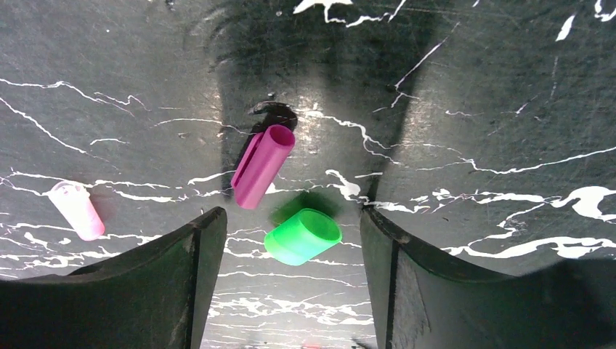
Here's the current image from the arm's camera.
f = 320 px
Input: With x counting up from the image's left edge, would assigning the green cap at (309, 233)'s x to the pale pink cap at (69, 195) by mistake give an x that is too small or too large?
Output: too large
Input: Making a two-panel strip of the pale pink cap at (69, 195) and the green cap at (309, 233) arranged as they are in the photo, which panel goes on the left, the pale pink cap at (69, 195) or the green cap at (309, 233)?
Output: the pale pink cap
